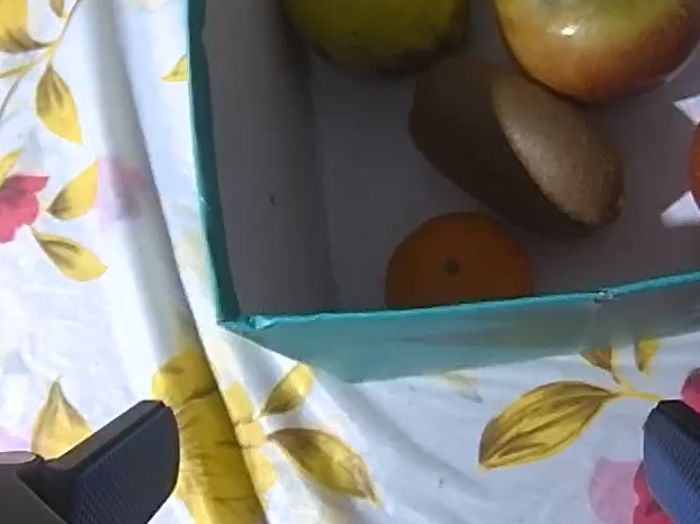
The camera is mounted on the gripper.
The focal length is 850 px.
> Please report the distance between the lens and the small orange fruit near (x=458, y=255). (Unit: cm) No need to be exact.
about 25 cm
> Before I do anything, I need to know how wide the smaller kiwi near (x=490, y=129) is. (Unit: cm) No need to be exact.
about 4 cm
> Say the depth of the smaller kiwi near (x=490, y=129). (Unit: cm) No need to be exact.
about 25 cm
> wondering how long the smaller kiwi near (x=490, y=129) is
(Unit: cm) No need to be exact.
about 7 cm
